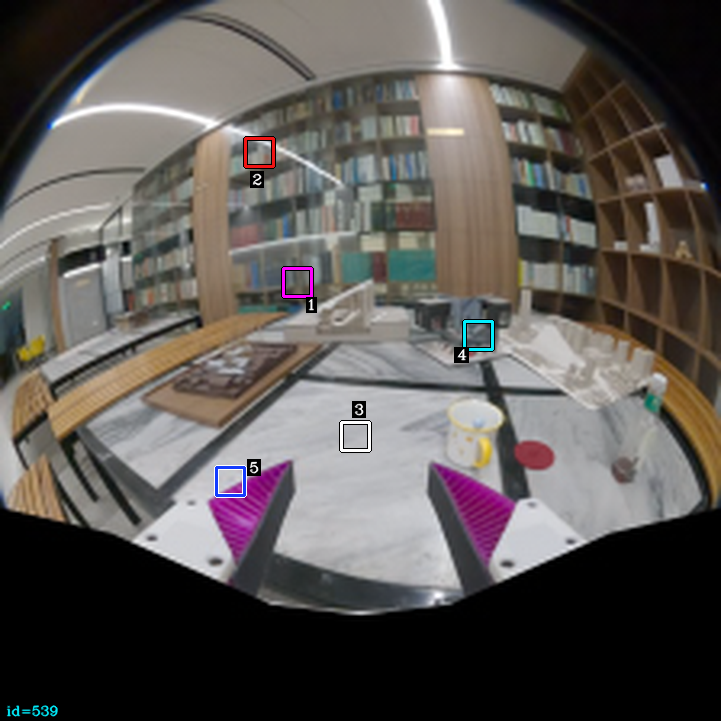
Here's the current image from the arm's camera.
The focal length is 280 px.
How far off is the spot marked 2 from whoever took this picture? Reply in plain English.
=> The camera is 238cm from the spot marked 2.
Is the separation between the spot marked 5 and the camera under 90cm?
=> Yes
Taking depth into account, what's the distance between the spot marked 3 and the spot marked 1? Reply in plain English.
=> Roughly 252cm in a straight line.
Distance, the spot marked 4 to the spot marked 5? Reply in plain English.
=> Somewhere around 90cm.
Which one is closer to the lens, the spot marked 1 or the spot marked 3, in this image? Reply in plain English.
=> The spot marked 3, by the look of it.
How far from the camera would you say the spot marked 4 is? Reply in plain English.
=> The depth is 96cm.
